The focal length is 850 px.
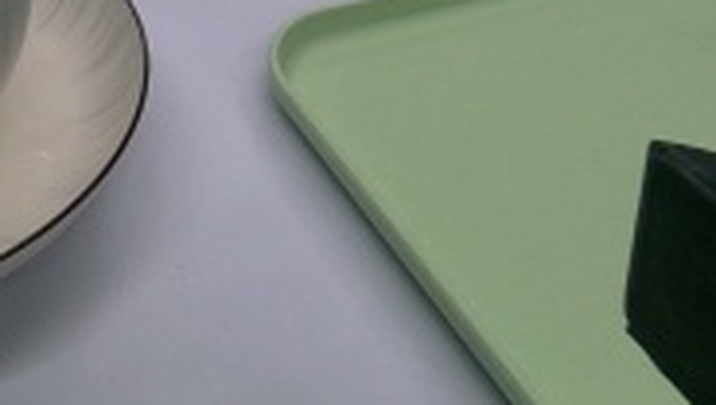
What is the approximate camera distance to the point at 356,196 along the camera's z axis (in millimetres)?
241

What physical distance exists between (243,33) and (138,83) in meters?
0.08

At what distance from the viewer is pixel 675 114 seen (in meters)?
0.30

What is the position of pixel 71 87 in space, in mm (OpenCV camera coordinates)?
(-85, -34, 240)

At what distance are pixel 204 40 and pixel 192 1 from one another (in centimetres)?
2.4

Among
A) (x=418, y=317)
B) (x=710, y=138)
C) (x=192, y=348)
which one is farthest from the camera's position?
(x=710, y=138)

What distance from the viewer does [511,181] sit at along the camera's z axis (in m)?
0.26

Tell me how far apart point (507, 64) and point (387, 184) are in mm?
80

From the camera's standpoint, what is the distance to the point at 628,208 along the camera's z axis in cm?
26.6

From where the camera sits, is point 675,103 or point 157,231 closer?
point 157,231

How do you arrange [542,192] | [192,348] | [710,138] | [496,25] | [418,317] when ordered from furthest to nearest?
[496,25] → [710,138] → [542,192] → [418,317] → [192,348]

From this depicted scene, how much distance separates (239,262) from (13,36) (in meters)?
0.08

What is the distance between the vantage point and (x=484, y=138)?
0.902 feet

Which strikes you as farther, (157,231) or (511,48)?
(511,48)

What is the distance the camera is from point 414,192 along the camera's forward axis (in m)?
0.25

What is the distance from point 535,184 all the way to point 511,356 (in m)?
0.06

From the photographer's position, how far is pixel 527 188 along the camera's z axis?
26.3 cm

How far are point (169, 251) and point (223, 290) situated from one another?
19 mm

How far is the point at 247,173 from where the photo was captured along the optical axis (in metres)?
0.25

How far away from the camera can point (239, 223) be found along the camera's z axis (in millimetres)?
235

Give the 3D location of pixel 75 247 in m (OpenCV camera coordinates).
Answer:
(-0.075, 0.012, 0.218)

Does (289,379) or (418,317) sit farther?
(418,317)

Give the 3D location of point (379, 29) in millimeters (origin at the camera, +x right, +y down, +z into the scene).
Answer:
(7, -62, 305)
